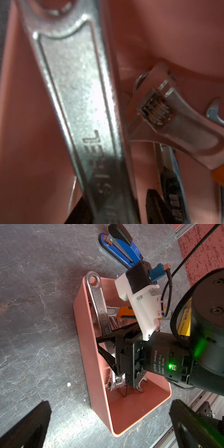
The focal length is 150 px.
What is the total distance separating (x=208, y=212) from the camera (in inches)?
4.13

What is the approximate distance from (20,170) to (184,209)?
0.100 metres

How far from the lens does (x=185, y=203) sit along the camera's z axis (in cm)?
9.8

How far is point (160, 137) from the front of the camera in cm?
8.6

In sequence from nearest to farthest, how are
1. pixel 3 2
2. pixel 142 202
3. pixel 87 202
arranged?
pixel 87 202
pixel 142 202
pixel 3 2

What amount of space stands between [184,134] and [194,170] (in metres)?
0.049

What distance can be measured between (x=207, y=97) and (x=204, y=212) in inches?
3.11

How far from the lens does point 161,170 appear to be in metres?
0.106

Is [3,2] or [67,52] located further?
[3,2]

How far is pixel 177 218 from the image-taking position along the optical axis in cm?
9.7

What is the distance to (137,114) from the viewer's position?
9.4 cm

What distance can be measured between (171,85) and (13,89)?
73mm

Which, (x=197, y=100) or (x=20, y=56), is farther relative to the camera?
(x=197, y=100)

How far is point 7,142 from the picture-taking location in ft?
0.177

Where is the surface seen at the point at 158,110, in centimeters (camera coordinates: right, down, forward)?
(2.8, -0.1, 8.7)

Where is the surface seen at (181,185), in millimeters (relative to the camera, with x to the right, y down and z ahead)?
(49, 47, 100)

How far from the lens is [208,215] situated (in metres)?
0.105

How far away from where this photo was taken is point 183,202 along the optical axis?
0.320ft

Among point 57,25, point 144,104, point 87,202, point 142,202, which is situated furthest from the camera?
point 142,202

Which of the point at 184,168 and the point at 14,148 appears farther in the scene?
the point at 184,168

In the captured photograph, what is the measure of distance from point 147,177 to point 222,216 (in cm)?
5.5

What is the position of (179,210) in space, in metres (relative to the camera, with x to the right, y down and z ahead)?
(0.045, 0.062, 0.097)
